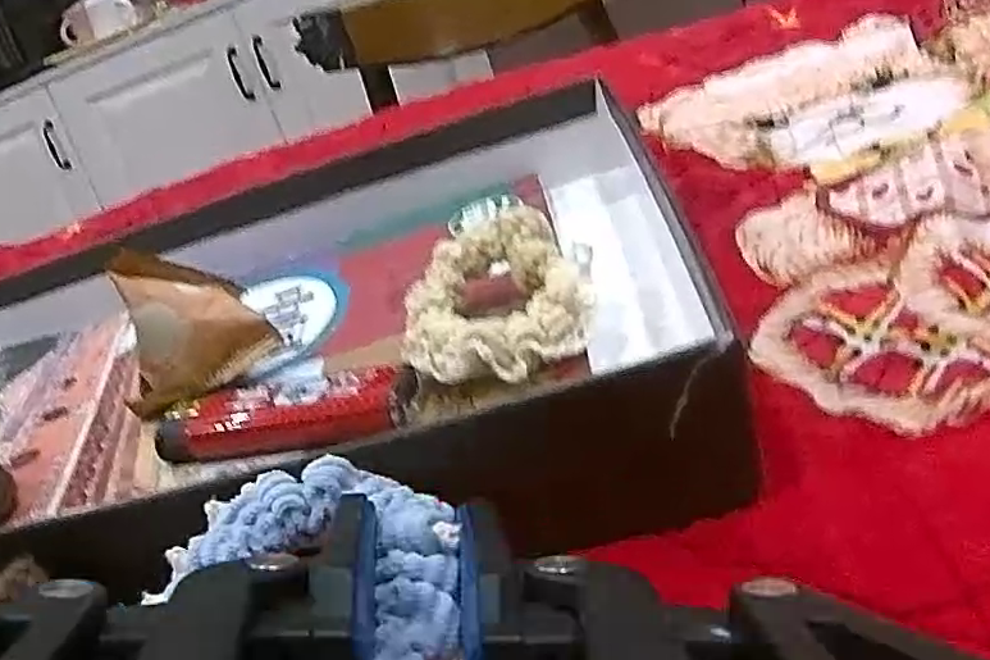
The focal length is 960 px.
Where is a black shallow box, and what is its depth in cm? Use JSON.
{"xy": [641, 444], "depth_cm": 19.0}
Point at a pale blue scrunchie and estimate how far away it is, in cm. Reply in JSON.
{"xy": [278, 513], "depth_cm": 15.8}
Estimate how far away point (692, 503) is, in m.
0.196
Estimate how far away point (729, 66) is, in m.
0.444
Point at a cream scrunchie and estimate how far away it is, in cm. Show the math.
Pixel: (448, 345)
Opposite edges: (402, 351), (574, 265)
Size in the image = √((574 - 402)² + (351 - 265)²) = 192 px
Actual size ≈ 5.7 cm
Distance from the camera = focal length × actual size / size in the image = 960 × 5.7 / 192 = 28.5 cm
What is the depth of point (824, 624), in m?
0.080
